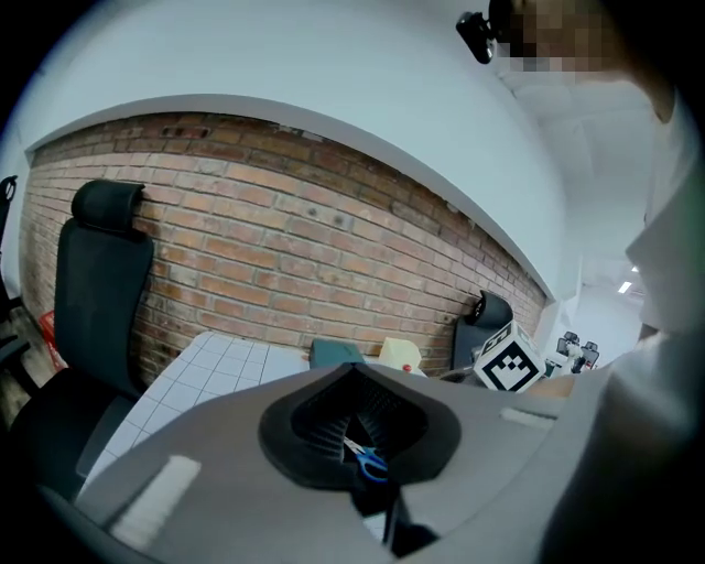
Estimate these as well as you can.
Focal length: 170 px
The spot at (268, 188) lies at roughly 43 cm from the camera.
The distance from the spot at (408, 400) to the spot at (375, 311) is 54 cm.
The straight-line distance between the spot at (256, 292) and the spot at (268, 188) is 31 cm.
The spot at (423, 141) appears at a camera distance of 39 cm.
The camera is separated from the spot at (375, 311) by 59 cm.
